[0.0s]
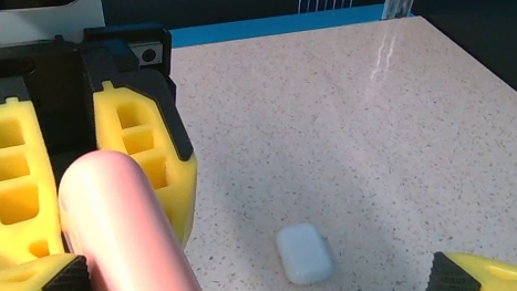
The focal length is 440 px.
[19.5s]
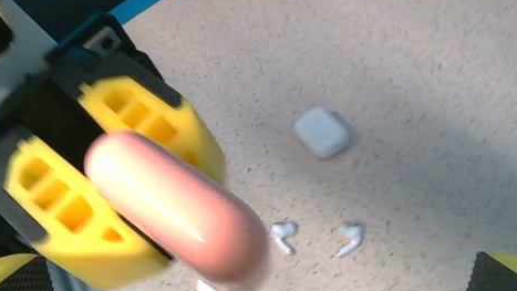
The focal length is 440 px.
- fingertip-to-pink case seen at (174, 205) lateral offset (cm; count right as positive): -2.1
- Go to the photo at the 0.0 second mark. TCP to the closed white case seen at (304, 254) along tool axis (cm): 23.7
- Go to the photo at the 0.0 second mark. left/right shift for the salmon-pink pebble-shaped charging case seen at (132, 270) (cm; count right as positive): -2.6
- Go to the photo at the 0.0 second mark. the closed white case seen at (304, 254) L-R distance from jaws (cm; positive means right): 4.5
